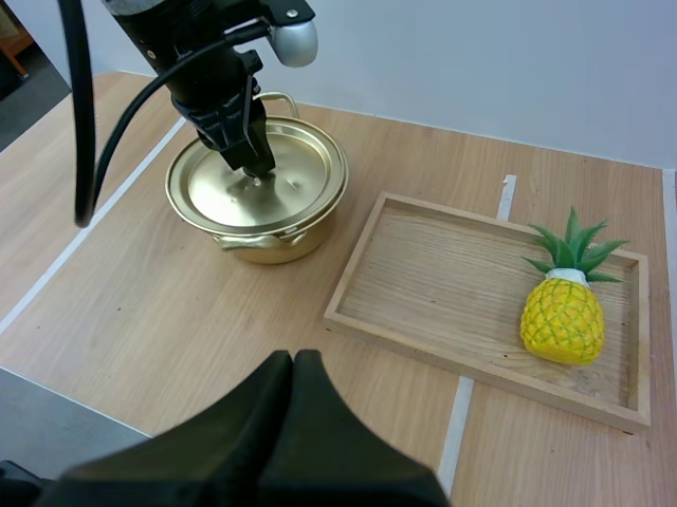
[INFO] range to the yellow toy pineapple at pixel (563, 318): 30.2 centimeters
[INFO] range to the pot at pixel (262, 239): 33.3 centimeters
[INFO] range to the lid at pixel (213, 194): 38.9 centimeters
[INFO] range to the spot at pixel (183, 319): 39.7 centimeters
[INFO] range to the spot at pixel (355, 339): 37.3 centimeters
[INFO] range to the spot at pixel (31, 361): 38.4 centimeters
